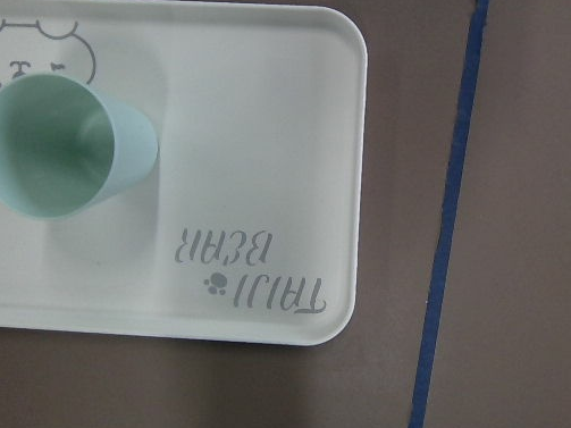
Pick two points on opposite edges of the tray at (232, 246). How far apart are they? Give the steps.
Real size ≈ 22.5 cm
Edges: (161, 335), (174, 2)
Size in the image = sqrt((174 - 161)^2 + (335 - 2)^2) = 333 px
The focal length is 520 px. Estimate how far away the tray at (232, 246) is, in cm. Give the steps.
Depth = focal length * real size / size in the image = 520 * 22.5 / 333 = 35.1 cm
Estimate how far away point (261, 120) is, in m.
0.35
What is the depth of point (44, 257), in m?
0.36
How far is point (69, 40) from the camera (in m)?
0.35
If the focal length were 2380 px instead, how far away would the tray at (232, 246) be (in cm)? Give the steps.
Depth = focal length * real size / size in the image = 2380 * 22.5 / 333 = 160.8 cm
